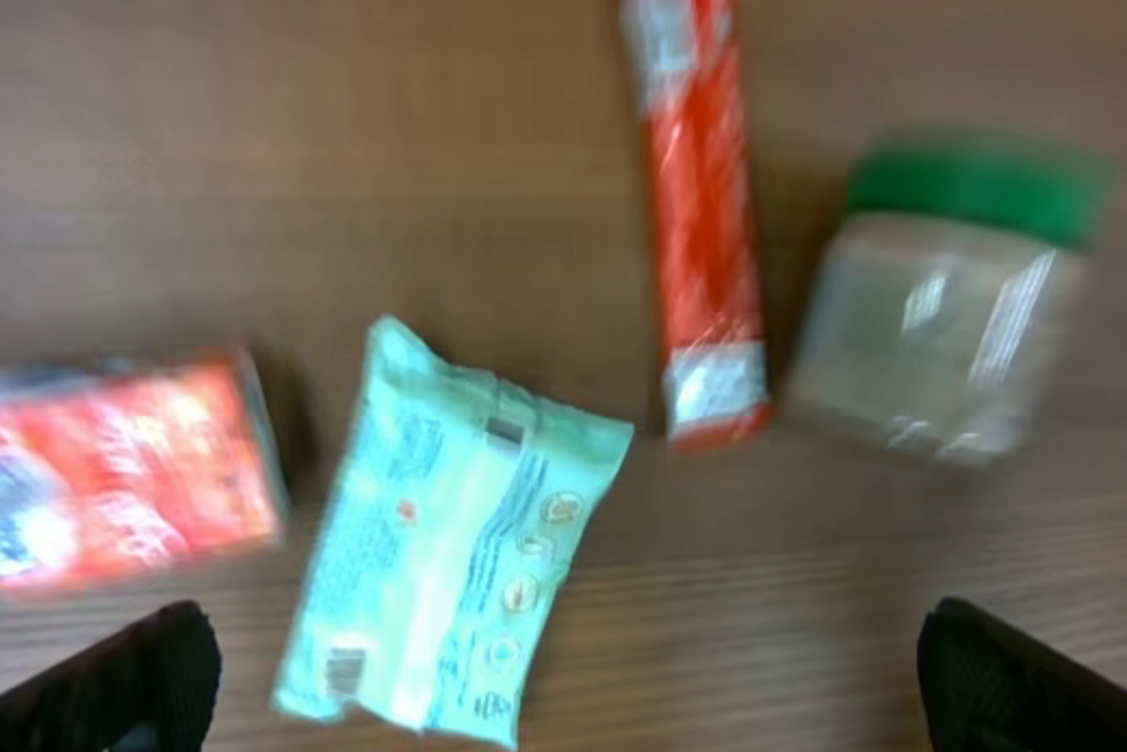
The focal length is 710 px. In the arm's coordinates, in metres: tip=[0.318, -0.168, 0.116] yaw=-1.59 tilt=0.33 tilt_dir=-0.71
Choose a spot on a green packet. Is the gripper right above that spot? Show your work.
Green packet: pixel (480, 464)
Spot straight below the gripper: (489, 443)
Offset right in the picture ≈ -0.003 m
Offset up in the picture ≈ -0.005 m
Picture right, in the arm's axes = (cos(yaw), sin(yaw)) = (cos(-1.59), sin(-1.59)) = (-0.019, -1.000)
Picture up, in the arm's axes = (-sin(yaw), cos(yaw)) = (1.000, -0.019)
Move = offset right × picture right + offset up × picture up = -0.003 × (-0.019, -1.000) + (-0.005) × (1.000, -0.019) = (-0.005, 0.003) m
Goal = tip + move = (0.318, -0.168) + (-0.005, 0.003) = (0.313, -0.165) m
Length of the move = √((-0.005)² + 0.003²) = 0.006 m
Lined up (within 0.02 m)? 0.006 < 0.02, so yes
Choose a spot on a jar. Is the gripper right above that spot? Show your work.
Jar: pixel (952, 271)
Spot straight below the gripper: (489, 443)
Offset right in the picture ≈ 0.115 m
Offset up in the picture ≈ 0.048 m
Picture right, in the arm's axes = (cos(yaw), sin(yaw)) = (cos(-1.59), sin(-1.59)) = (-0.019, -1.000)
Picture up, in the arm's axes = (-sin(yaw), cos(yaw)) = (1.000, -0.019)
Move = offset right × picture right + offset up × picture up = 0.115 × (-0.019, -1.000) + 0.048 × (1.000, -0.019) = (0.046, -0.116) m
Goal = tip + move = (0.318, -0.168) + (0.046, -0.116) = (0.364, -0.284) m
Length of the move = √(0.046² + (-0.116)²) = 0.125 m
Lined up (within 0.02 m)? 0.125 ≥ 0.02, so no
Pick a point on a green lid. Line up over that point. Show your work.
Green lid: pixel (995, 180)
Spot straight below the gripper: (489, 443)
Offset right in the picture ≈ 0.132 m
Offset up in the picture ≈ 0.072 m
Picture right, in the arm's axes = (cos(yaw), sin(yaw)) = (cos(-1.59), sin(-1.59)) = (-0.019, -1.000)
Picture up, in the arm's axes = (-sin(yaw), cos(yaw)) = (1.000, -0.019)
Move = offset right × picture right + offset up × picture up = 0.132 × (-0.019, -1.000) + 0.072 × (1.000, -0.019) = (0.069, -0.133) m
Goal = tip + move = (0.318, -0.168) + (0.069, -0.133) = (0.387, -0.301) m
Length of the move = √(0.069² + (-0.133)²) = 0.150 m
Lined up already (within 0.02 m)? 0.150 ≥ 0.02, so no
